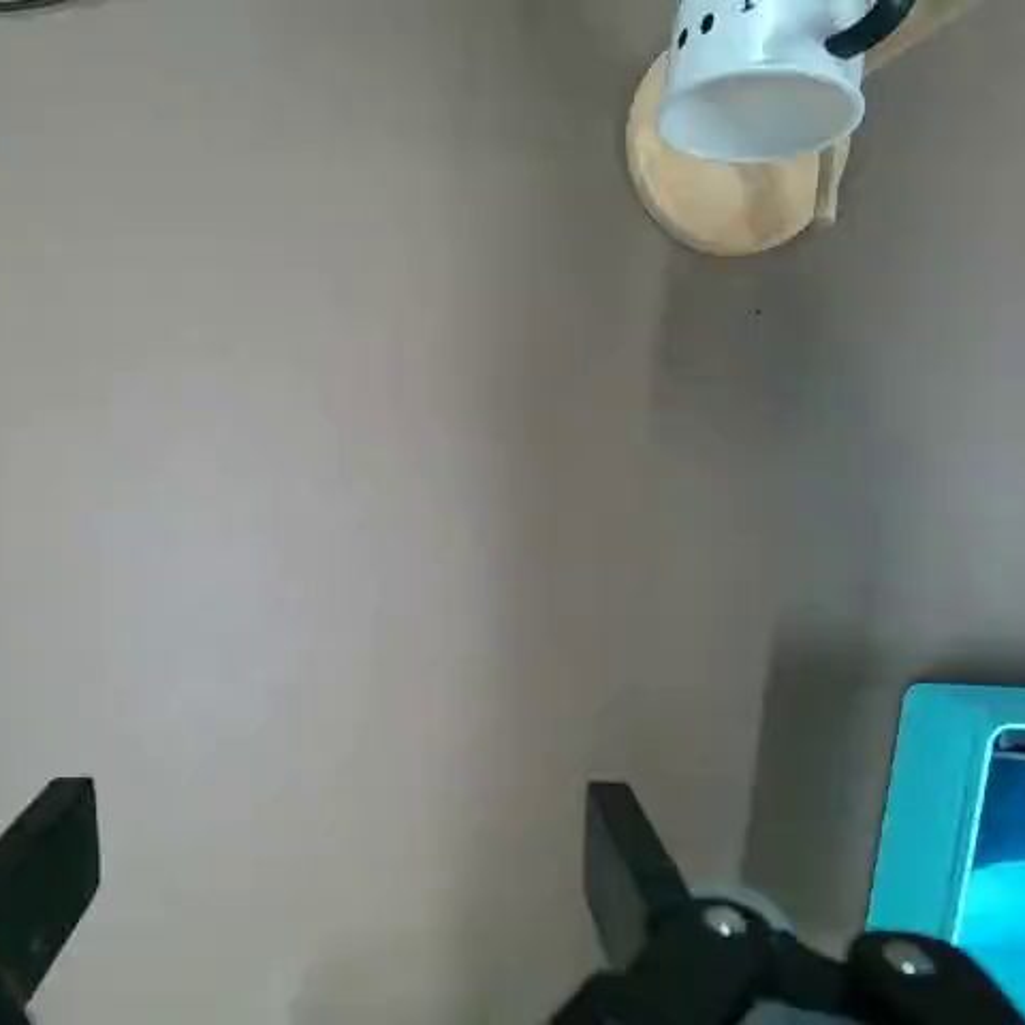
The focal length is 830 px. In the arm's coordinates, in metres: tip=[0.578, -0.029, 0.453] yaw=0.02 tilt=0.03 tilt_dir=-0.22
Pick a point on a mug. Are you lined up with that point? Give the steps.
Mug: at (763, 75)
Going straight down, the gripper lands at: (370, 510)
Offset right in the picture ≈ 0.179 m
Offset up in the picture ≈ 0.221 m
Picture right, in the arm's axes = (cos(yaw), sin(yaw)) = (cos(0.02), sin(0.02)) = (1.000, 0.020)
Picture up, in the arm's axes = (-sin(yaw), cos(yaw)) = (-0.020, 1.000)
Move = offset right × picture right + offset up × picture up = 0.179 × (1.000, 0.020) + 0.221 × (-0.020, 1.000) = (0.175, 0.225) m
Goal = tip + move = (0.578, -0.029) + (0.175, 0.225) = (0.753, 0.196) m
Distance to move = √(0.175² + 0.225²) = 0.285 m
Lined up (within 0.02 m)? 0.285 ≥ 0.02, so no
